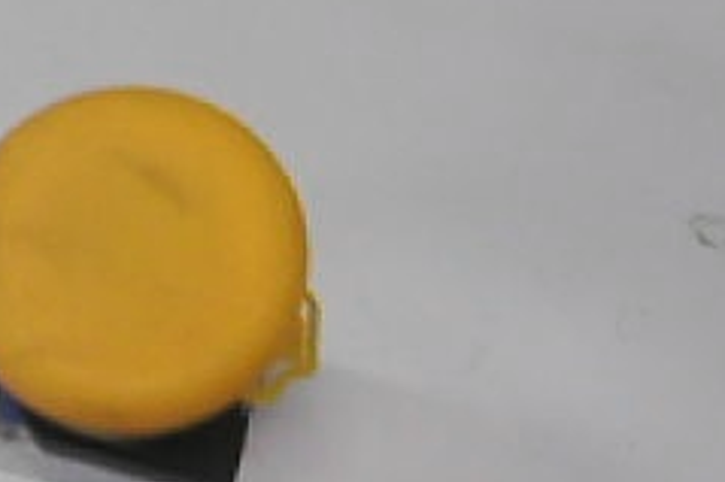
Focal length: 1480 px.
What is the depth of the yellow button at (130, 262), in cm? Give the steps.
Physical size ≈ 3.9 cm
Opposite edges: (76, 97), (185, 425)
Apparent size = √((185 − 76)² + (425 − 97)²) = 346 px
Distance = focal length × physical size ÷ apparent size = 1480 × 3.9 ÷ 346 = 16.7 cm
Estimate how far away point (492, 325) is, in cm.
23.9
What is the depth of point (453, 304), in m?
0.24
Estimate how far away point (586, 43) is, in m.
0.26
